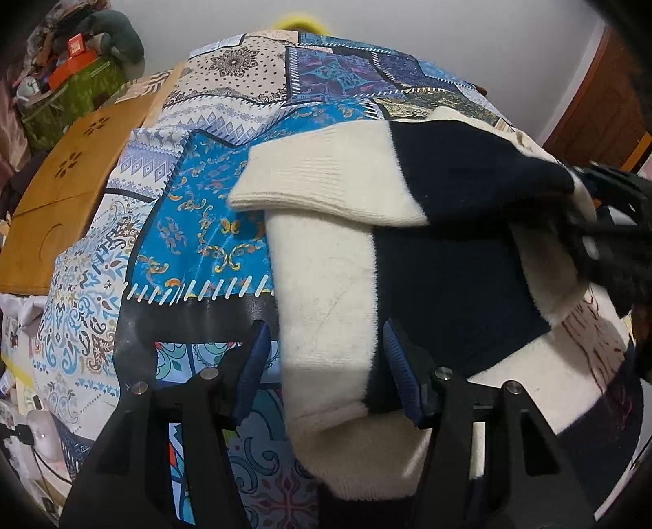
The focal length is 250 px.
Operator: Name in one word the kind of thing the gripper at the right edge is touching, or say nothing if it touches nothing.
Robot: Clothing
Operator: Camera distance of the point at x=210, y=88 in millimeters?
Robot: 327
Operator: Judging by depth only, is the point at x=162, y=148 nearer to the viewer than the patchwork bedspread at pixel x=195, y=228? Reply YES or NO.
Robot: NO.
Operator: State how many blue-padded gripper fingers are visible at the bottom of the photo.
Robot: Two fingers
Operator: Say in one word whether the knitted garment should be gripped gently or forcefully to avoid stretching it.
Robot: Gently
